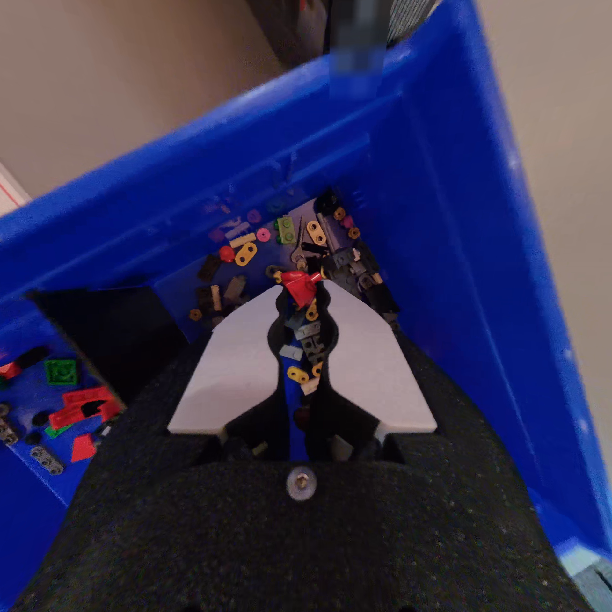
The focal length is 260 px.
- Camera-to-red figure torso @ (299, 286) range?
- 5.3 in
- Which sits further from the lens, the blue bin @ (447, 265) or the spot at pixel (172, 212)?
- The blue bin @ (447, 265)
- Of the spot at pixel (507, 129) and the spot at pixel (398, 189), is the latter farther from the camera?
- Yes
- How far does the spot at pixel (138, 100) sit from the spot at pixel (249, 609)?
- 8.1 in
